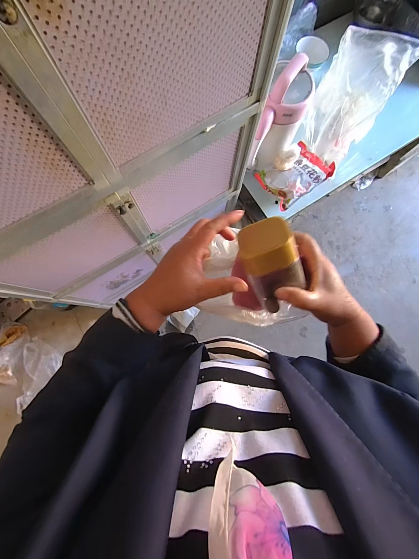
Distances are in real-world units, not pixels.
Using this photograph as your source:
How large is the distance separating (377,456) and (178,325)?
4.090ft

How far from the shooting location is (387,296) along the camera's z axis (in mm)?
1460

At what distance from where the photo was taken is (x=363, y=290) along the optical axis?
4.835ft

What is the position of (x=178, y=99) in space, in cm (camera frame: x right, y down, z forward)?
(-4.3, -24.5, 33.9)

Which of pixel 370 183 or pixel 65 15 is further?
pixel 370 183

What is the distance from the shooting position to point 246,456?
0.681 feet

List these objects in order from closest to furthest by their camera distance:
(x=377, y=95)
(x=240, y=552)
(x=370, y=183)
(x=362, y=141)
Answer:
(x=240, y=552)
(x=377, y=95)
(x=362, y=141)
(x=370, y=183)

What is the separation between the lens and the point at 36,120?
26.0cm

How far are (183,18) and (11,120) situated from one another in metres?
0.203

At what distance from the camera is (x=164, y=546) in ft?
0.460

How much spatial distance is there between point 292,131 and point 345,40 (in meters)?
0.264

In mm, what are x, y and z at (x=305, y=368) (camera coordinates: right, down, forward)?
(120, 111, 311)

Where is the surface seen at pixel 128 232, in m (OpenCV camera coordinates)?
(-0.193, -0.111, 0.594)

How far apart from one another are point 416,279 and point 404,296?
12.3 centimetres

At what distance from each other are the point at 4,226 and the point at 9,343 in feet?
4.553

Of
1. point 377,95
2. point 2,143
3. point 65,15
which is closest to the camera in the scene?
point 65,15

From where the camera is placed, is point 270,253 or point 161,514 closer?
point 161,514

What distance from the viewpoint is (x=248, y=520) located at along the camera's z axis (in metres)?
0.144

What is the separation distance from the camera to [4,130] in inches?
9.89

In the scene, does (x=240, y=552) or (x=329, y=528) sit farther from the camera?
(x=329, y=528)

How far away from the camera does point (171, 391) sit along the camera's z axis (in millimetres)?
230

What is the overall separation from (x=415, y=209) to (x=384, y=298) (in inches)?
24.00

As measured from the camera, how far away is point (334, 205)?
1533mm
